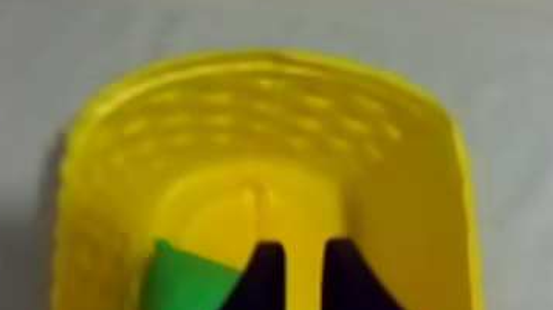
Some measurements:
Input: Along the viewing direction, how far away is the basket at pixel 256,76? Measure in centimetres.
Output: 29.4 centimetres
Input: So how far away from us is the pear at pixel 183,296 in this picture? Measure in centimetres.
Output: 31.4 centimetres
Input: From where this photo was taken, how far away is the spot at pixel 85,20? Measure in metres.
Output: 0.417 metres
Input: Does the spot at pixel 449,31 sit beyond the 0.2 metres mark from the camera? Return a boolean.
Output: True
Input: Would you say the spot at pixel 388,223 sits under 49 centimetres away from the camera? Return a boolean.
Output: True
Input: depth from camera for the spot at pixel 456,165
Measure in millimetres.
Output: 275 millimetres
